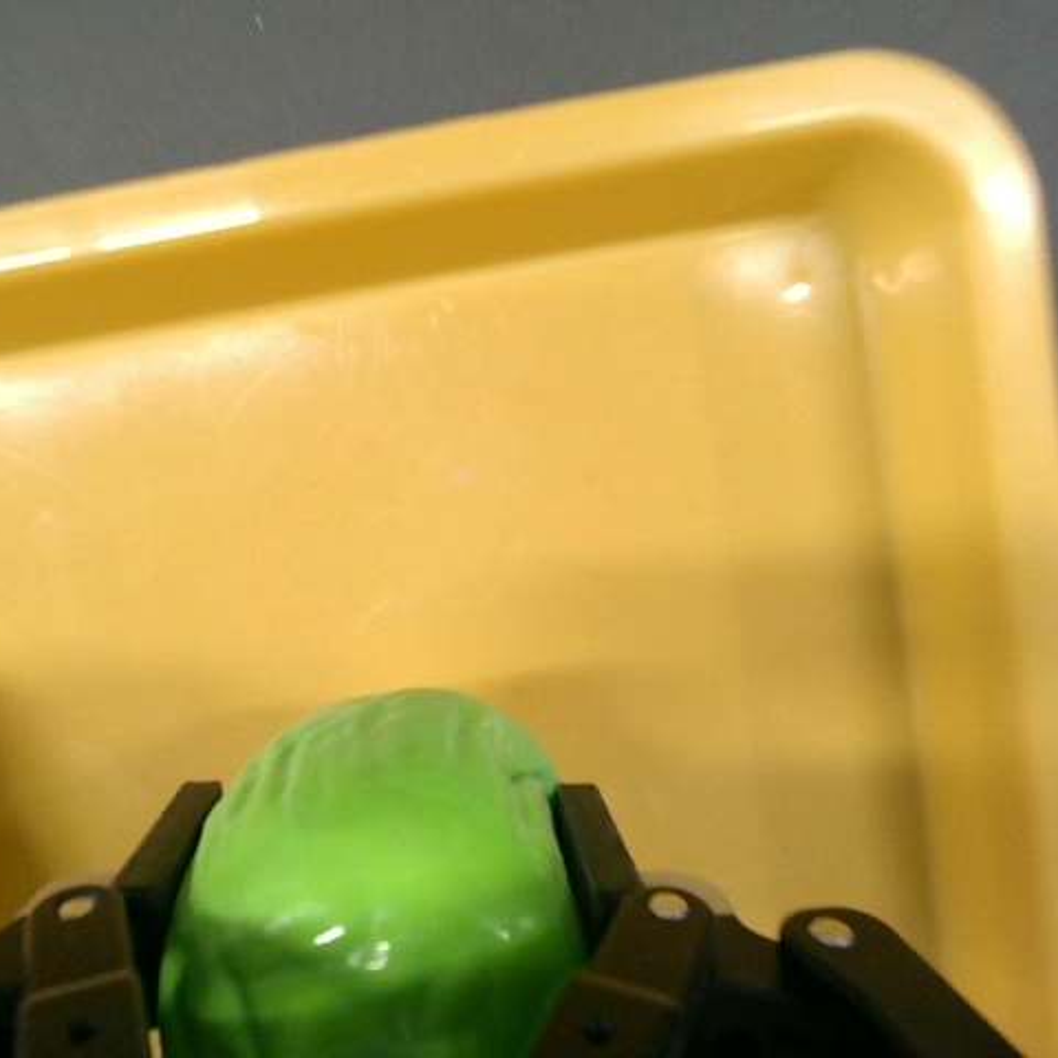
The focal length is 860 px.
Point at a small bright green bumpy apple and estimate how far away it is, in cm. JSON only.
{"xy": [371, 880], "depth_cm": 11.6}
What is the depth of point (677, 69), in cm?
19.8
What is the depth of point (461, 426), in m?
0.204
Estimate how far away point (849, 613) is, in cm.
20.4
